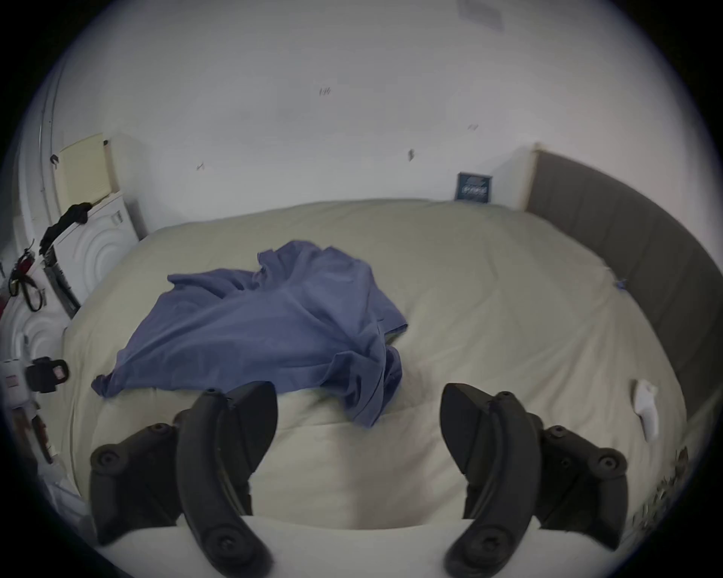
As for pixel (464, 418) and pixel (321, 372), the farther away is pixel (321, 372).
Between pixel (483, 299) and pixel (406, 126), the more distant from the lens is pixel (406, 126).
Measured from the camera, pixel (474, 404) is 66 millimetres away.
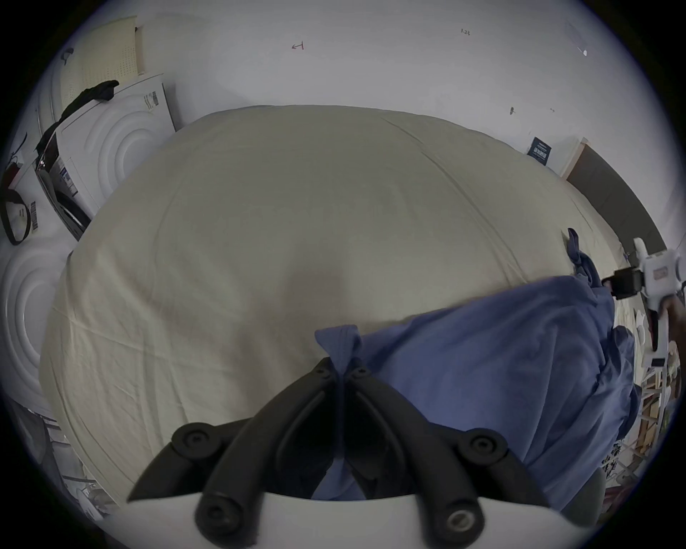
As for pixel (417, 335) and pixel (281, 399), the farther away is pixel (417, 335).
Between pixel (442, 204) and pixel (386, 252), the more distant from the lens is pixel (442, 204).
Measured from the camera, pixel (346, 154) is 307 millimetres away.
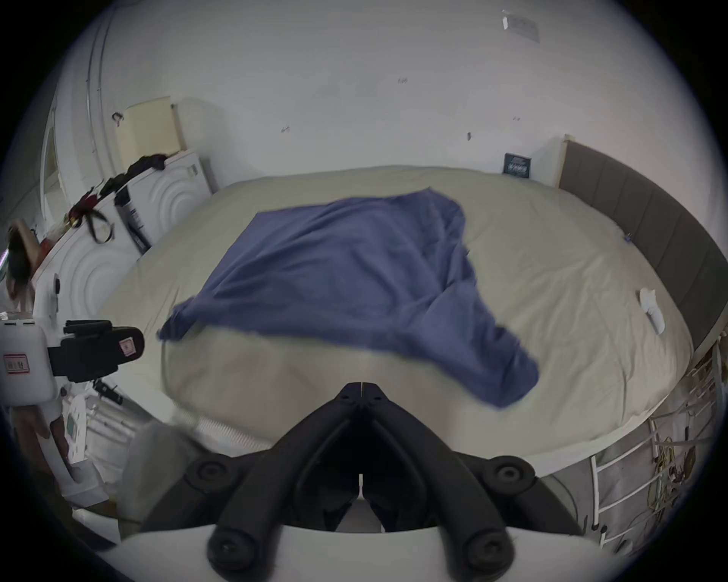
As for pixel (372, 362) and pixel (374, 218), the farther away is pixel (374, 218).
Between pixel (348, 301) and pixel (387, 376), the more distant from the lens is pixel (348, 301).
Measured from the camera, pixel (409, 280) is 323 millimetres away.
